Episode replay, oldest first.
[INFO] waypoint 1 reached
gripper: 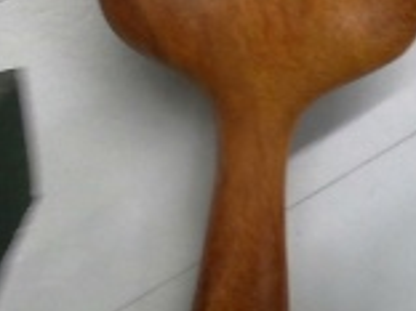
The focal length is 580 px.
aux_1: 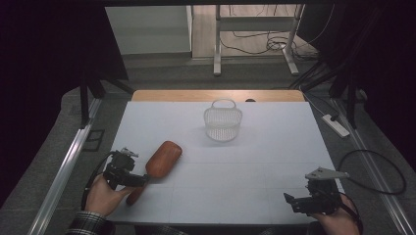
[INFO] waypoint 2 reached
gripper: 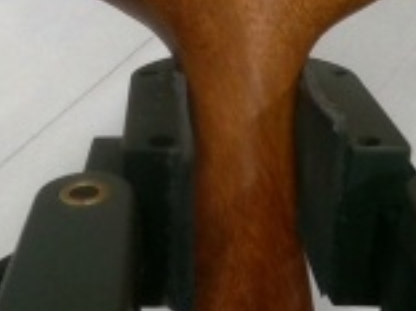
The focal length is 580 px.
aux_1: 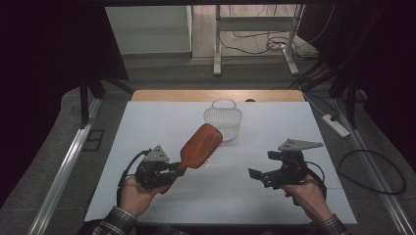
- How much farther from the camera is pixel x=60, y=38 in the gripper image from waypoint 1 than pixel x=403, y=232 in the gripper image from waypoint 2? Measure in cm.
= 9
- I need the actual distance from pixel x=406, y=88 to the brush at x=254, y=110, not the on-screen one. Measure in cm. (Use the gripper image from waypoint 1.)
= 6
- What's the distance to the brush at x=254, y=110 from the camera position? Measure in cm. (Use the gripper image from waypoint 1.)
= 14
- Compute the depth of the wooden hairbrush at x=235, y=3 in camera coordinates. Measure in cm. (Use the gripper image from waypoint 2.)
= 9
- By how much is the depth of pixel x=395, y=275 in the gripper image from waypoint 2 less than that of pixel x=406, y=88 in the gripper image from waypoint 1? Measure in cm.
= 9
